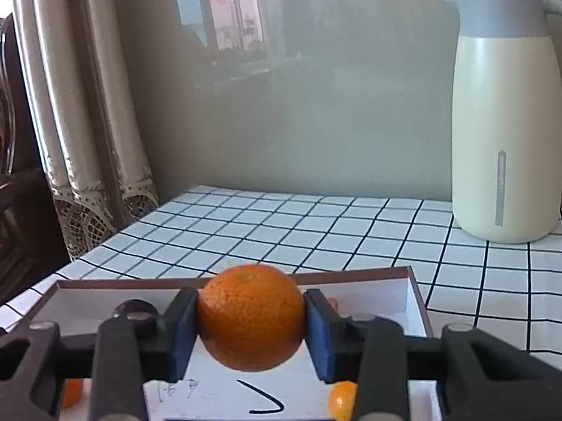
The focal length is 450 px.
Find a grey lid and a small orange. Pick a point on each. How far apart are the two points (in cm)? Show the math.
Grey lid: at (493, 9), depth ≈ 35.9 cm
Small orange: at (250, 308), depth ≈ 12.4 cm
Gap in the image plane ≈ 31.3 cm
Depth gap = 35.9 − 12.4 = 23.5 cm
Total distance = √(gap in the image plane² + depth gap²) = √(31.3² + 23.5²) = 39.1 cm
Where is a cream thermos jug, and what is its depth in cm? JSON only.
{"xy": [506, 92], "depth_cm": 37.4}
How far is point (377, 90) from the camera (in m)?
0.56
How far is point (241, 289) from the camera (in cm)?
12.8
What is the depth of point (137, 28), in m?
0.73
